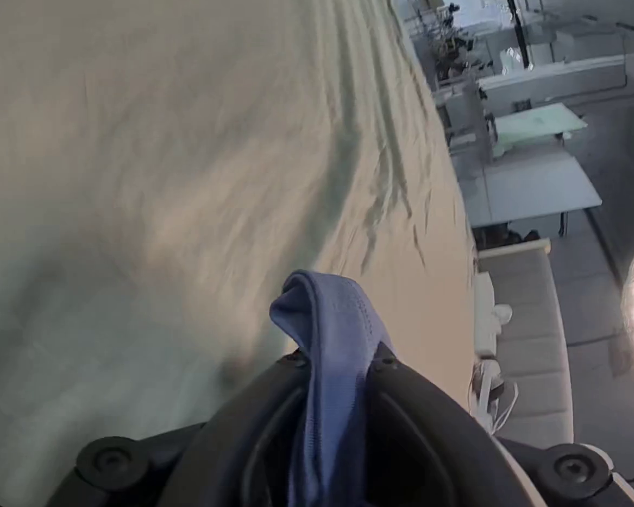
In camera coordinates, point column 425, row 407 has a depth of 0.069 meters.
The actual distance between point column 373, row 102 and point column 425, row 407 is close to 0.356 meters.
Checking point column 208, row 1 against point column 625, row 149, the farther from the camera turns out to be point column 625, row 149.
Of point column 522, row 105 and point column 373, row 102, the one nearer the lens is point column 373, row 102.
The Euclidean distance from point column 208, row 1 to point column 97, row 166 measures 0.119 meters.
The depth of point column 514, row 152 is 3.494 meters.
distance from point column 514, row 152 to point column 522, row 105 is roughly 2.252 meters
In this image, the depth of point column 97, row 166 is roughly 0.093 meters.
